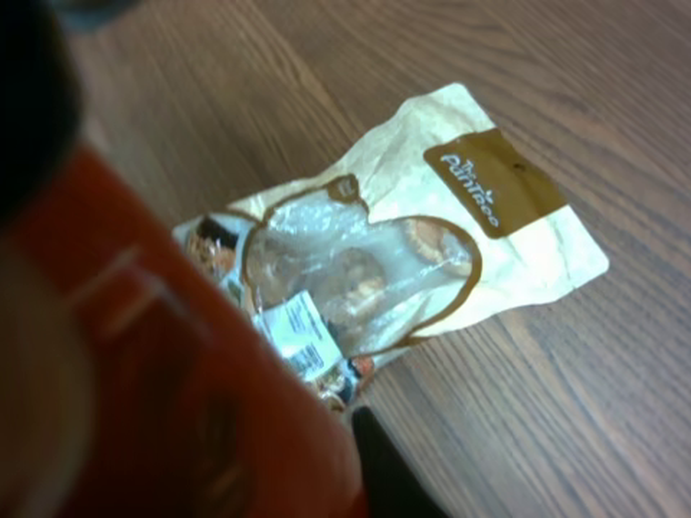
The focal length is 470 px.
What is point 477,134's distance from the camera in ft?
0.981

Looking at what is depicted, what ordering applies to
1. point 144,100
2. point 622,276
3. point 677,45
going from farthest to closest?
1. point 144,100
2. point 677,45
3. point 622,276

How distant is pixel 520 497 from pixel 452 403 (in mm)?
57

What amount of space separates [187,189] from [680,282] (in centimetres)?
31.8

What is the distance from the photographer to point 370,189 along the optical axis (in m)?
0.295

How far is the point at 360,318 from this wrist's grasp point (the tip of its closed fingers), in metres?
0.171

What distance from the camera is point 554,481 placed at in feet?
0.820

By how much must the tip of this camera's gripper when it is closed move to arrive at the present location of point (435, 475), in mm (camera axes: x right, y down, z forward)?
(54, 85, 166)

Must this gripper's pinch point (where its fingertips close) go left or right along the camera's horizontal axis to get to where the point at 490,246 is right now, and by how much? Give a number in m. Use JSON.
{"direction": "right", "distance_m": 0.085}

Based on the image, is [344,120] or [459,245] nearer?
[459,245]

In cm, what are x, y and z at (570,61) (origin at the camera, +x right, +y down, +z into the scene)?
(15.0, -13.2, 31.6)

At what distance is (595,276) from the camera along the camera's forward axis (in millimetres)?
275

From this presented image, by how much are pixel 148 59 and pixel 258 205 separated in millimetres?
188

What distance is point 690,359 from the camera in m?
0.256

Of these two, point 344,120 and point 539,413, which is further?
point 344,120

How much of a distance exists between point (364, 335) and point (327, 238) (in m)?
0.065

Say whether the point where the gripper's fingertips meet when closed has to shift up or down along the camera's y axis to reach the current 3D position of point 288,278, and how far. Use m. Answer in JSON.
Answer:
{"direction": "up", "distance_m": 0.023}

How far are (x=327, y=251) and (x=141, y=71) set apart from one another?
0.238 metres

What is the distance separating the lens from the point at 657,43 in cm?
30.8

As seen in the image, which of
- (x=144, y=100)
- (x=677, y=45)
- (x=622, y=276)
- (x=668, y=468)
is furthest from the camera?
(x=144, y=100)

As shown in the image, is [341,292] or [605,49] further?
[605,49]

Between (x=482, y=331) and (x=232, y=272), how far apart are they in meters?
0.153

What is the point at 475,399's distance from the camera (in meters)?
0.268

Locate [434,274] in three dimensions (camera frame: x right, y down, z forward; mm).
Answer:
(50, 9, 269)

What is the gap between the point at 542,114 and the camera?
0.308 metres

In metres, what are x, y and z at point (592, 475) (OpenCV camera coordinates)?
(0.128, 0.113, 0.248)

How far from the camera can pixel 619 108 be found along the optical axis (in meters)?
0.300
